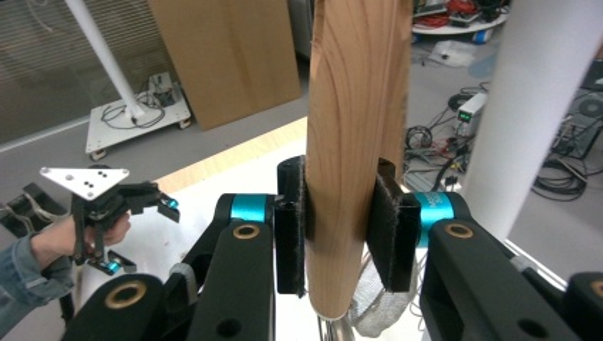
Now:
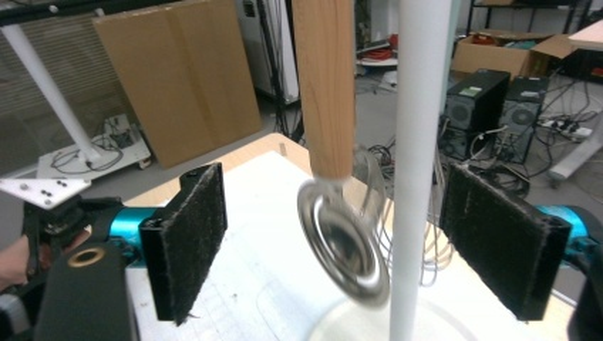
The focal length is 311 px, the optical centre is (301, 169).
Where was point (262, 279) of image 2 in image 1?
hidden
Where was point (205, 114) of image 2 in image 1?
[245, 78]
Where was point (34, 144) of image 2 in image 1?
[86, 96]
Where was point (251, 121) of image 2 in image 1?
[289, 88]
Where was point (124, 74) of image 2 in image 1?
[168, 34]
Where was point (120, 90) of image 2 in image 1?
[164, 47]
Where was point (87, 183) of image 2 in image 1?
[126, 174]
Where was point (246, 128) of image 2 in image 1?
[285, 95]
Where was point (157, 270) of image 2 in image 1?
on the gripper
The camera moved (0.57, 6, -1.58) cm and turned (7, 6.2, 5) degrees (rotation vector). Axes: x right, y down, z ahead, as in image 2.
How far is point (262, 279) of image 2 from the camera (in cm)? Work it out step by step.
Match in image 1: hidden, so can't triangulate
Depth ~ 45.5 cm
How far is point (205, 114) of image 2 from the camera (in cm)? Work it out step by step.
Match in image 1: (245, 78)
Lens distortion: small
With the camera's turn undone = (245, 78) rotated by (-7, -6.2, -5) degrees = (205, 123)
Disparity in y = 123 - 114 = 9 px, too small to triangulate
Depth ~ 196.2 cm
